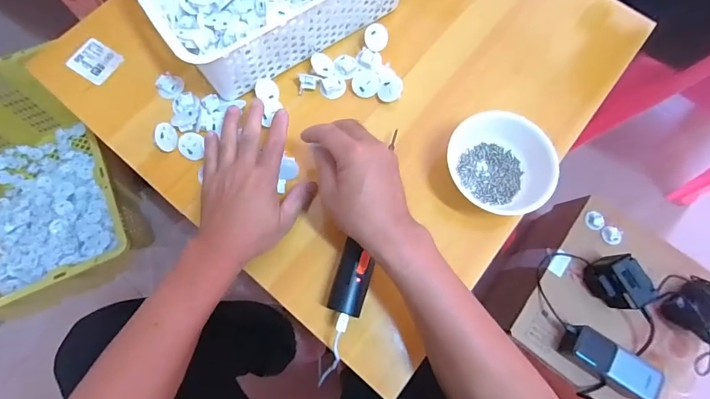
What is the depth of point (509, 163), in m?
0.431
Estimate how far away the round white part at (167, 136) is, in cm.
47.0
